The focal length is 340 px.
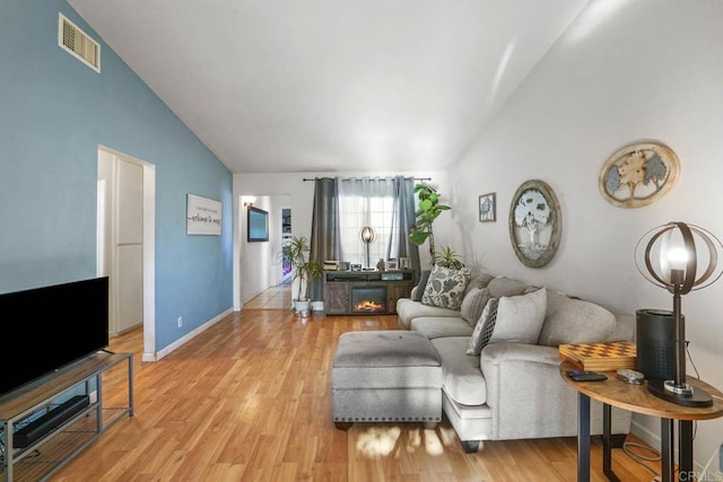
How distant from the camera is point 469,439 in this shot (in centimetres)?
195

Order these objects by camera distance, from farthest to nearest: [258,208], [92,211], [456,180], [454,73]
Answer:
[258,208] → [456,180] → [454,73] → [92,211]

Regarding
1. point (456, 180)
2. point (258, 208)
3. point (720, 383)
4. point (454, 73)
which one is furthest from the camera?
point (258, 208)

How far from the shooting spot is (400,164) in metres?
5.45

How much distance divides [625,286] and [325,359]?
2.57 meters

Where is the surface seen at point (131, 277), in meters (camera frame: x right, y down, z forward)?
(-3.11, 0.49, 4.65)

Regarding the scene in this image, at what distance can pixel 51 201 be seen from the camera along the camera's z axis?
89.0 inches

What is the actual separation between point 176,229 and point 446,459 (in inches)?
139

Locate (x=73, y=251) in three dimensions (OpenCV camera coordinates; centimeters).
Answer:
(-204, 7, 245)

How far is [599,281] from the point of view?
246 cm

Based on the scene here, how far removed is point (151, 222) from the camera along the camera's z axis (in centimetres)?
351

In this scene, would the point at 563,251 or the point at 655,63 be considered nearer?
the point at 655,63

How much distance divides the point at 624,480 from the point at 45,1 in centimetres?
438

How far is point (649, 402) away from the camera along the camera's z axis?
50.6 inches

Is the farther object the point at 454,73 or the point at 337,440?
the point at 454,73

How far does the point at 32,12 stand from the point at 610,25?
3.69 metres

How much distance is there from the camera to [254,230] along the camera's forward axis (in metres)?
6.70

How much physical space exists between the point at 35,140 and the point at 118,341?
2.80 m

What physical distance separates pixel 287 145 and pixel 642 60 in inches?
150

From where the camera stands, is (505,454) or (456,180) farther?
(456,180)

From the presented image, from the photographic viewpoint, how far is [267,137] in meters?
4.48

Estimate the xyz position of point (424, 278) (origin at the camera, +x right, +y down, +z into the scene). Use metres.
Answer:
(0.78, 0.47, 4.30)

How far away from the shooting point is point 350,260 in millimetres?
5730
